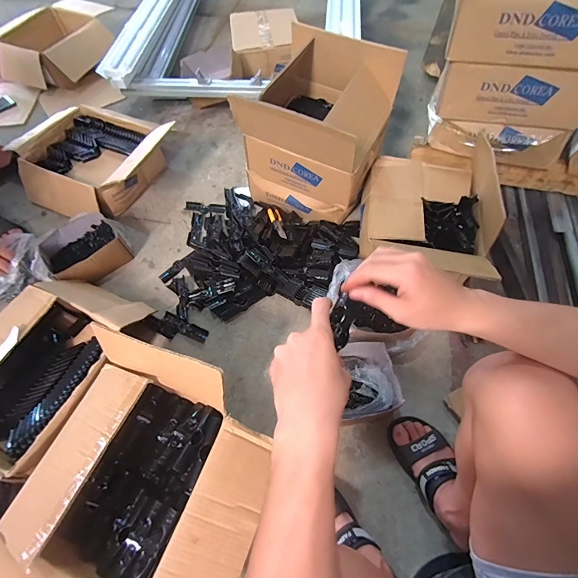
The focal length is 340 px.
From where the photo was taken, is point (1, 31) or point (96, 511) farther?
point (1, 31)

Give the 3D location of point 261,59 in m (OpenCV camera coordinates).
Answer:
(-0.104, -0.873, 1.299)

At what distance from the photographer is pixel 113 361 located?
2.249 feet

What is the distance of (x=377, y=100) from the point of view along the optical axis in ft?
2.92

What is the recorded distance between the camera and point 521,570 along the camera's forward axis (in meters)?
0.41

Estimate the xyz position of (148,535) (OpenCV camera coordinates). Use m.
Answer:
(-0.238, 0.417, 0.578)

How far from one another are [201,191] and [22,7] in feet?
5.08

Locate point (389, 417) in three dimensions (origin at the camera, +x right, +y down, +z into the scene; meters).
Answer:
(0.225, 0.289, 0.768)

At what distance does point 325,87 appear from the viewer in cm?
94.8

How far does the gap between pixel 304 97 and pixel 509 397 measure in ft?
3.03

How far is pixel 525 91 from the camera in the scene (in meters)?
0.75

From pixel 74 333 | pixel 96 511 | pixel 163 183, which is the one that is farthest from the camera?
pixel 163 183

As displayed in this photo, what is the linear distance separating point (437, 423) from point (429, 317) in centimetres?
49.0

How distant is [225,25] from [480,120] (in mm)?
1301

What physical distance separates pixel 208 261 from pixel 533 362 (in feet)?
2.43

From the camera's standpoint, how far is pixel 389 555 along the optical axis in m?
0.64

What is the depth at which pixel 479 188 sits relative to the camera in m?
0.87

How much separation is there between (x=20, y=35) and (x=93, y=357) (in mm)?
1618

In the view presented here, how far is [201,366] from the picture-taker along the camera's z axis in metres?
0.57

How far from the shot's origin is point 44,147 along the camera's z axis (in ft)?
3.60

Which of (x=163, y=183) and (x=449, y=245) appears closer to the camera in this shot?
(x=449, y=245)

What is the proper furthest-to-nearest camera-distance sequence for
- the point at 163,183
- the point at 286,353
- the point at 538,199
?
the point at 163,183 → the point at 538,199 → the point at 286,353

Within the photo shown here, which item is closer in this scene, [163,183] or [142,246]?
[142,246]
